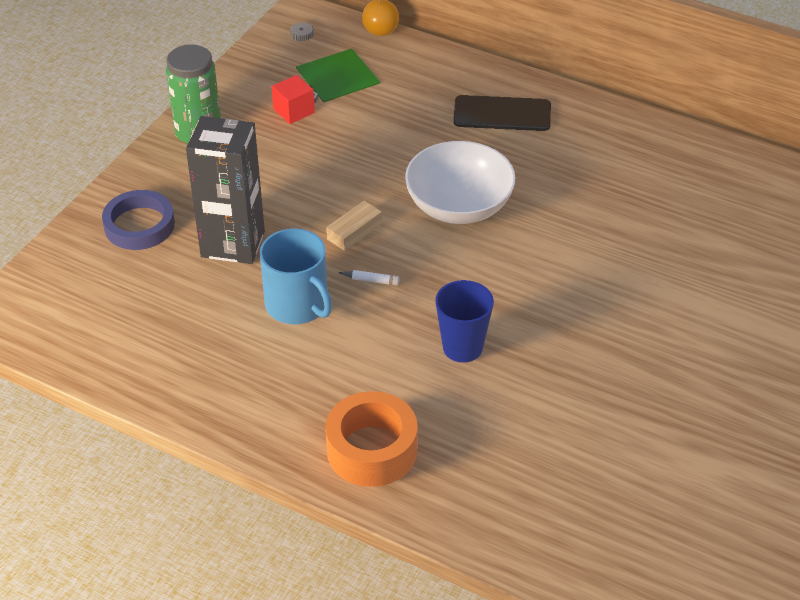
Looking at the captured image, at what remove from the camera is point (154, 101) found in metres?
3.483

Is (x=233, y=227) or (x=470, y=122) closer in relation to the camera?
(x=233, y=227)

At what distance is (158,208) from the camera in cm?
222.7

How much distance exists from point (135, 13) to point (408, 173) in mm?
1720

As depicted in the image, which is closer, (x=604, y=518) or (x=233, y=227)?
(x=604, y=518)

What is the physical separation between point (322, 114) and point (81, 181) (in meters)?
1.069

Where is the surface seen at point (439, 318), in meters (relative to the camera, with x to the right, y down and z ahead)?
(0.051, 0.024, 1.982)

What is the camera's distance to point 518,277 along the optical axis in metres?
2.135

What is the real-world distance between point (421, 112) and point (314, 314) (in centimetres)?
46.6

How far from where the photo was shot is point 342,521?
1853 mm

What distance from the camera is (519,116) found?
236.7 centimetres

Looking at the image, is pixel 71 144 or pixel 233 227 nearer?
pixel 233 227

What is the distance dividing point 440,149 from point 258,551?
808 mm

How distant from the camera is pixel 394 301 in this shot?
2.104 meters

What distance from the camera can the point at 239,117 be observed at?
238.2 cm

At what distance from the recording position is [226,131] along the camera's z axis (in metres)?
2.043

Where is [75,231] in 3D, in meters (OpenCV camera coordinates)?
(-0.466, -0.098, 2.204)
